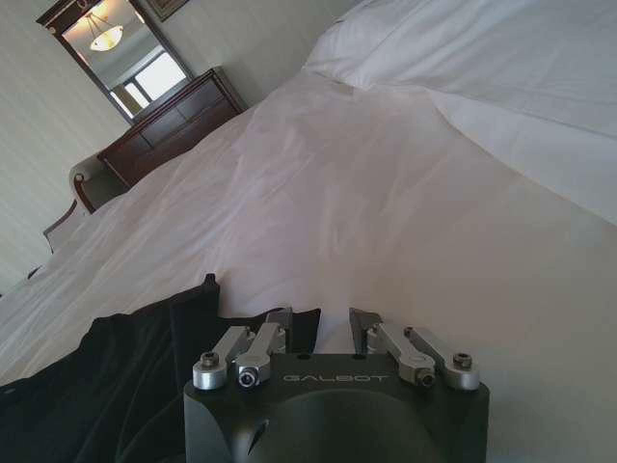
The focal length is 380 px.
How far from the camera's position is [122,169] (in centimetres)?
290.8

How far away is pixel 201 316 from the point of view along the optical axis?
284 mm

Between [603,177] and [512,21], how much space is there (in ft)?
0.533

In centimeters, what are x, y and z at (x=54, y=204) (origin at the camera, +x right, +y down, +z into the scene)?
(-226.0, -27.9, 339.0)

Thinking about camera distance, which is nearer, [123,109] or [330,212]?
[330,212]

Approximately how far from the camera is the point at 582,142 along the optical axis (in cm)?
15.7

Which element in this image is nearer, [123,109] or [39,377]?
[39,377]

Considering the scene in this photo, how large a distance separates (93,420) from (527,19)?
41.4 centimetres

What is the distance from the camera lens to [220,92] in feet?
8.945

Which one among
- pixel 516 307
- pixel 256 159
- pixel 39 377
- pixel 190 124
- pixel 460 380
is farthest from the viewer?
pixel 190 124

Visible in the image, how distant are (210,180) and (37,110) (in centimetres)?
324.3

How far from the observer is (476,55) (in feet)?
0.894

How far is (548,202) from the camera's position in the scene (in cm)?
18.1

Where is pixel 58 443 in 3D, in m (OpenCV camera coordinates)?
(-0.191, 0.162, 0.291)

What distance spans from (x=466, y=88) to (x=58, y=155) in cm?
375.2

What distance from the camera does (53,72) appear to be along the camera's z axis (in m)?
2.956

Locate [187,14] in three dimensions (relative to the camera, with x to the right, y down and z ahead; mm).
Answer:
(-899, -1693, 2883)

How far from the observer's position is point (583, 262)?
0.487 ft

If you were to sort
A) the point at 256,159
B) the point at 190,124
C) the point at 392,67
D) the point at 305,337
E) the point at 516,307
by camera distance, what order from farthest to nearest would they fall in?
the point at 190,124 > the point at 256,159 > the point at 392,67 > the point at 305,337 > the point at 516,307

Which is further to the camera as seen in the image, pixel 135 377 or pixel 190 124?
pixel 190 124

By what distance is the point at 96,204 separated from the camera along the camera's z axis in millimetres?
2800

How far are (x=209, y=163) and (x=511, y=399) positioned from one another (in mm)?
799

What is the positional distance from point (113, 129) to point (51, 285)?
280.6 cm
